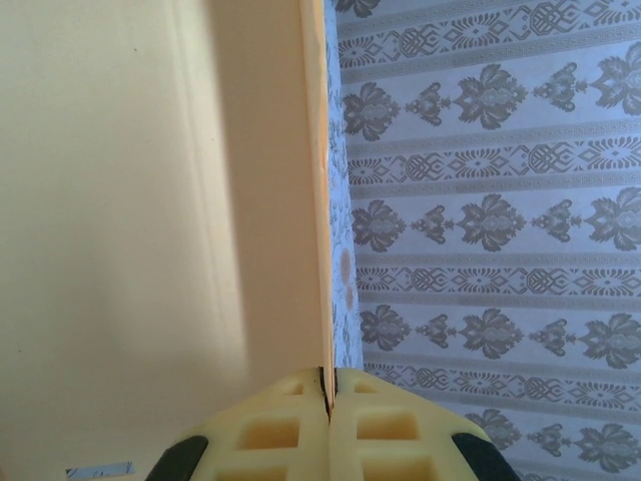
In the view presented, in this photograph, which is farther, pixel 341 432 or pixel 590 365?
pixel 590 365

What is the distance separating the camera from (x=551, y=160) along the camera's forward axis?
425mm

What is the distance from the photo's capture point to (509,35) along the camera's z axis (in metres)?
0.41

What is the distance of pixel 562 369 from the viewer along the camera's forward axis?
1.542ft

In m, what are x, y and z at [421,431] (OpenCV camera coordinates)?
(0.017, 0.033, 0.066)

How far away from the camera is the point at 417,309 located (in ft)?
1.69

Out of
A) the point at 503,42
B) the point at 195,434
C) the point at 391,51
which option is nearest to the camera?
the point at 195,434

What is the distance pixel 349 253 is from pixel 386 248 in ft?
0.23

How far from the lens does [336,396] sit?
7.6cm

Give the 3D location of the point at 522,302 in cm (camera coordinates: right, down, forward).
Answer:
(23.9, 7.4, 46.8)

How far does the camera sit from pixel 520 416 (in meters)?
0.50

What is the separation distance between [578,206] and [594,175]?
0.04 meters

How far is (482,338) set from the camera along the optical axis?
1.621 ft

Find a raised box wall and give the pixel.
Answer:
(316,199)

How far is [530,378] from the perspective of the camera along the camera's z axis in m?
0.48

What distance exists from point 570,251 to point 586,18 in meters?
0.24

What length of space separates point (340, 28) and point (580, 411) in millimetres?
549

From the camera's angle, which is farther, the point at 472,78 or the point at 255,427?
the point at 472,78
